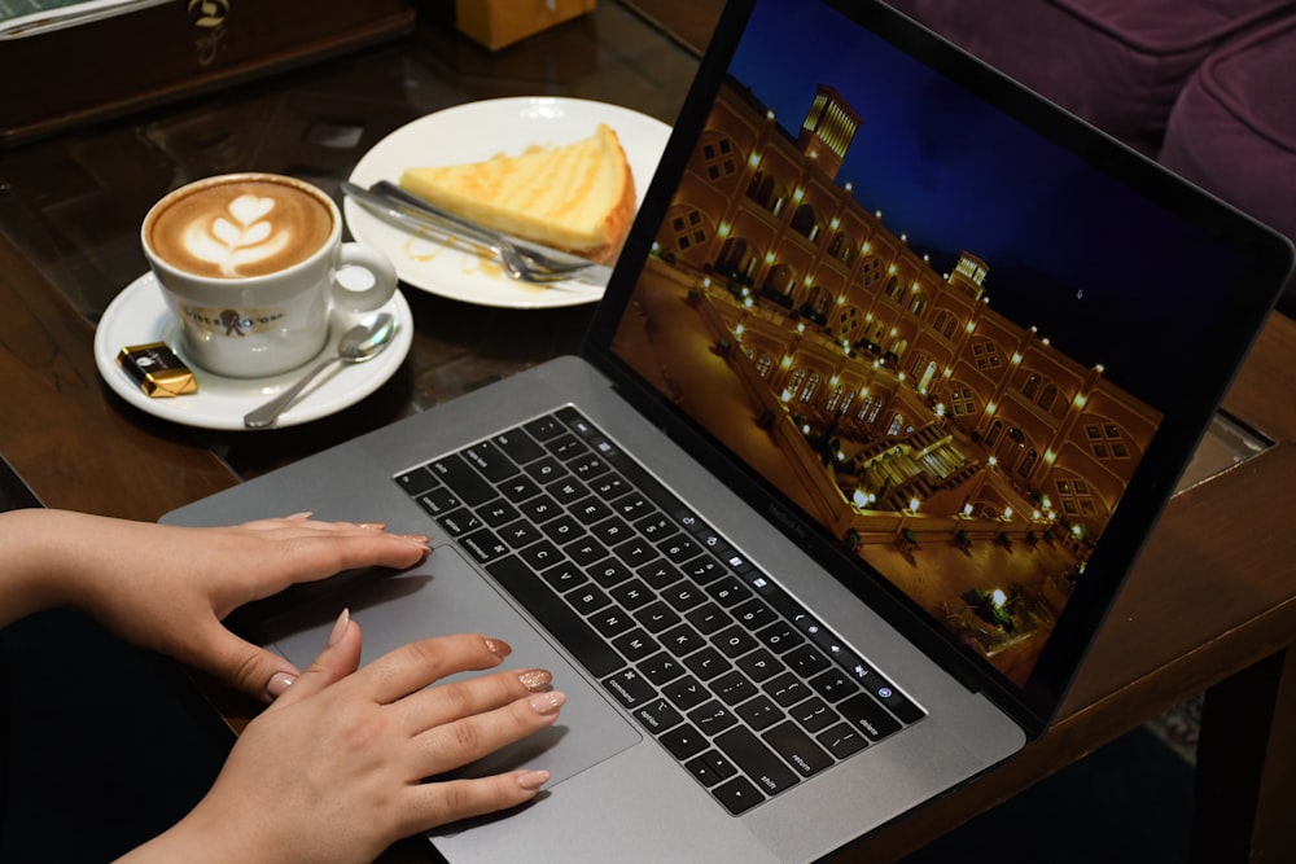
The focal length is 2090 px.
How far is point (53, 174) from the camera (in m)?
1.194
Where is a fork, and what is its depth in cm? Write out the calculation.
Pixel: (484, 237)
Edge pixels: (344, 183), (603, 284)
Size in pixels = sqrt((603 - 344)**2 + (284 - 183)**2) = 278 px
Physical size ~ 15.2 cm
Distance from the camera = focal length * physical size / size in pixels = 2090 * 15.2 / 278 = 114.3 cm
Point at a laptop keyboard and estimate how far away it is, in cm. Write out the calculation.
Pixel: (660, 609)
Edge pixels: (462, 450), (846, 757)
Size in pixels = sqrt((846 - 462)**2 + (757 - 450)**2) = 492 px
Physical size ~ 22.1 cm
Distance from the camera = focal length * physical size / size in pixels = 2090 * 22.1 / 492 = 93.9 cm
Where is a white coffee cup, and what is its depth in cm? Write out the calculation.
Pixel: (259, 271)
Edge pixels: (140, 237), (381, 305)
Size in pixels = sqrt((381 - 140)**2 + (305 - 237)**2) = 250 px
Physical size ~ 12.5 cm
Distance from the camera = focal length * physical size / size in pixels = 2090 * 12.5 / 250 = 104.5 cm
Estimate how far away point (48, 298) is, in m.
1.105
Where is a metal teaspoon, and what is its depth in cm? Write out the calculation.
Pixel: (346, 352)
Edge pixels: (246, 426), (394, 319)
Size in pixels = sqrt((394 - 246)**2 + (426 - 319)**2) = 183 px
Physical size ~ 9.3 cm
Distance from the camera = focal length * physical size / size in pixels = 2090 * 9.3 / 183 = 106.2 cm
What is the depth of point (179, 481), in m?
1.013
